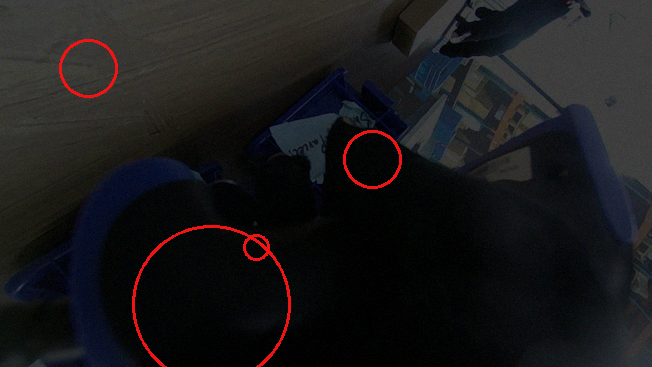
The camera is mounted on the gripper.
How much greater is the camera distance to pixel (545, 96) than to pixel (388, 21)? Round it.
70 cm
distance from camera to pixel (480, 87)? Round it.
111 cm
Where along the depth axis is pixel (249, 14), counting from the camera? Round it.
22 cm
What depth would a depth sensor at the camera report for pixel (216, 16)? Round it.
20 cm
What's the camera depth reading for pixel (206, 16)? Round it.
19 cm
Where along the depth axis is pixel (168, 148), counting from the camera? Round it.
26 cm
